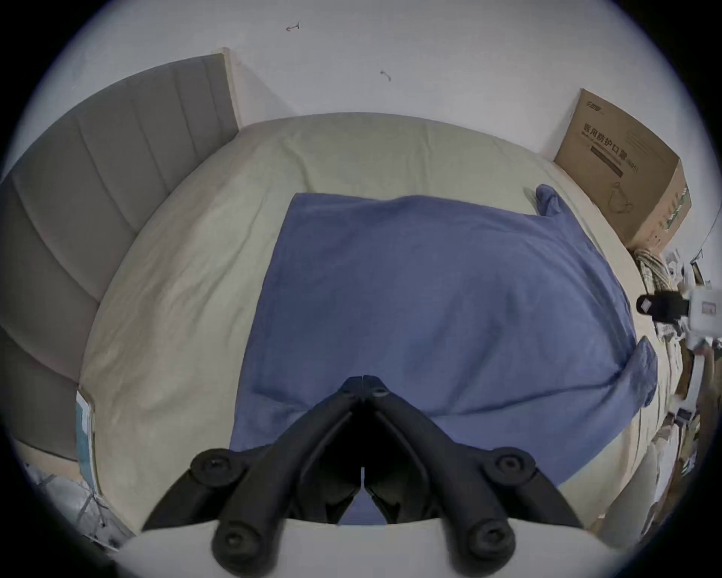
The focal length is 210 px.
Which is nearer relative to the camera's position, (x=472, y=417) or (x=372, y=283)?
(x=472, y=417)

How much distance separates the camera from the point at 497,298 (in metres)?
0.213

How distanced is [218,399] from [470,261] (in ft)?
1.012

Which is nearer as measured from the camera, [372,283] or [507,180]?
[372,283]

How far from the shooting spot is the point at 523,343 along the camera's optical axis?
18.3 centimetres

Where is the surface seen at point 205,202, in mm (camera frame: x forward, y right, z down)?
(307, -290, -162)

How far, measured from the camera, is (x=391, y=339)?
18.7 cm

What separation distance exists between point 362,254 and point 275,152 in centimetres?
38.1

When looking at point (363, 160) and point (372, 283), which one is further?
point (363, 160)

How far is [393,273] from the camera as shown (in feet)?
0.738

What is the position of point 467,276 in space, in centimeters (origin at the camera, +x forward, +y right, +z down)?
(22.7, 12.3, -1.6)

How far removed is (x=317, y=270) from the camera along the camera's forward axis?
0.225 m

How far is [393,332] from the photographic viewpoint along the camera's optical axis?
0.625ft

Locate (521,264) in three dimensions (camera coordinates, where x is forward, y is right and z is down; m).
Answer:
(0.243, 0.222, -0.035)

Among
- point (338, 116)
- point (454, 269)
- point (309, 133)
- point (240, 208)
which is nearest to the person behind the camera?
point (454, 269)

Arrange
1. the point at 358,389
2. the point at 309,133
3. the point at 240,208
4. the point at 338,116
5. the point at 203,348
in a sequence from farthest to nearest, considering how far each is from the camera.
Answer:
the point at 338,116, the point at 309,133, the point at 240,208, the point at 203,348, the point at 358,389

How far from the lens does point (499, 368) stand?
0.560 ft

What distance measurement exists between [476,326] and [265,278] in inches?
8.92

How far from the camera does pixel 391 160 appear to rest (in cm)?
37.6

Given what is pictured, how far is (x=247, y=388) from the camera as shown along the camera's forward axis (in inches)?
6.18

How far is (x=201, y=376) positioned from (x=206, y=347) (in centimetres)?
3.0

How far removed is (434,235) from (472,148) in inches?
18.40

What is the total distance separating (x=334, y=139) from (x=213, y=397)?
22.14 inches
